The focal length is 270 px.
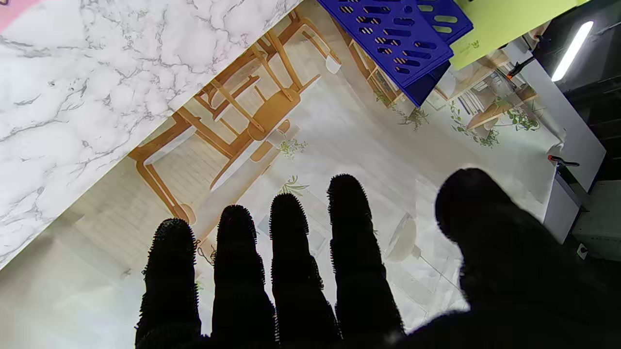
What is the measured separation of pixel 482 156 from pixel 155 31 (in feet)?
3.37

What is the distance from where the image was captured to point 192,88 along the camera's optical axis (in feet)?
1.37

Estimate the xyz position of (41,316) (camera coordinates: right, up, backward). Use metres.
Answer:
(-0.372, -0.197, -0.367)

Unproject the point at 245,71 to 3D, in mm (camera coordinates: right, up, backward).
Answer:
(-135, 246, -612)

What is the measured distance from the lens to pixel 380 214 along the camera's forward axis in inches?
26.90

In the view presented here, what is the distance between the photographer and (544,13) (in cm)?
36.2

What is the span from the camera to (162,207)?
0.51 metres

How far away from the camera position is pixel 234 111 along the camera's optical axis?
1.995 feet

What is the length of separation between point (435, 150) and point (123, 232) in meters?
0.85

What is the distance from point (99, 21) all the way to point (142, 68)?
3.36 inches

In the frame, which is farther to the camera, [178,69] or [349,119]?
[349,119]

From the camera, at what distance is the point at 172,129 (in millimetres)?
537

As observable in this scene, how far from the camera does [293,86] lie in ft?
2.24

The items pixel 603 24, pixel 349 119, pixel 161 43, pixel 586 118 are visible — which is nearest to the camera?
pixel 161 43

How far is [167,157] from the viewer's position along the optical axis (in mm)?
528

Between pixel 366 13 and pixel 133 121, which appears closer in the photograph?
pixel 133 121

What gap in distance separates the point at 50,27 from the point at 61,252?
14.79 inches

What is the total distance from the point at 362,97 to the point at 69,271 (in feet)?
2.51

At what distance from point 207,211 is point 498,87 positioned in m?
1.13

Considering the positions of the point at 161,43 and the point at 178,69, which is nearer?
the point at 161,43

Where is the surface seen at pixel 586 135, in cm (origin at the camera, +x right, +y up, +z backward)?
(201.0, 29.9, -184.8)

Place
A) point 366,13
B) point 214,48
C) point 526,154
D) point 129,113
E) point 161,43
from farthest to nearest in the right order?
point 526,154 > point 366,13 > point 214,48 > point 129,113 > point 161,43

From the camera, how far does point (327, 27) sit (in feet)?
2.47
